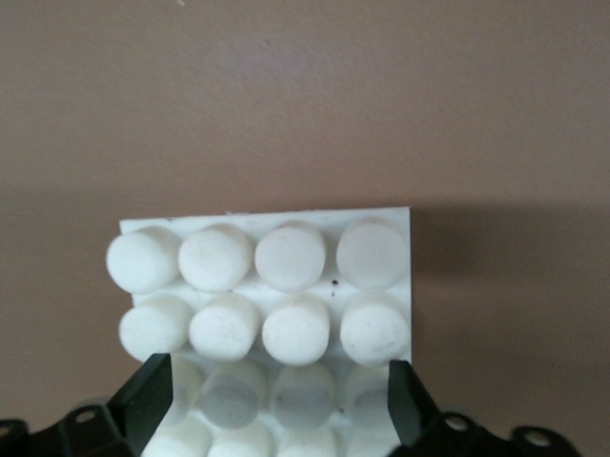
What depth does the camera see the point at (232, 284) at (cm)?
14.7 cm
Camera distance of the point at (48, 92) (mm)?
163 mm
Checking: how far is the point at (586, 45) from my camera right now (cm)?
13.3 cm
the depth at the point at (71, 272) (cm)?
17.9 cm
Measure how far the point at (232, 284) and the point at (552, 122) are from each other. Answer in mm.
139 mm
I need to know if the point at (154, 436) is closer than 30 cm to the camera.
Yes
